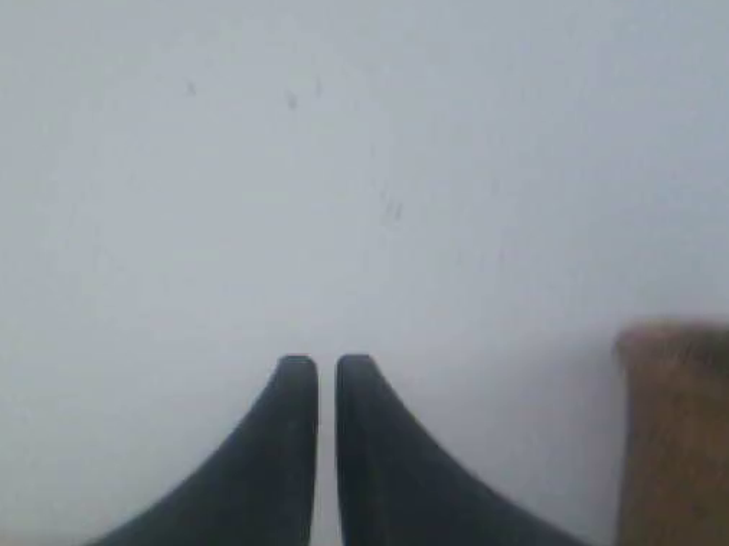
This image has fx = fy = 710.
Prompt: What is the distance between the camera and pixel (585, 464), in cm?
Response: About 72.2 centimeters

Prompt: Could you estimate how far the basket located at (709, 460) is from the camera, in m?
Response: About 0.501 meters

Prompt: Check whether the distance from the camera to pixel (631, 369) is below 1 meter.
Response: Yes

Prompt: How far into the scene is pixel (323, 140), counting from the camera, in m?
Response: About 0.650 meters

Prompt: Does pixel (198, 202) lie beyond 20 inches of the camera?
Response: Yes

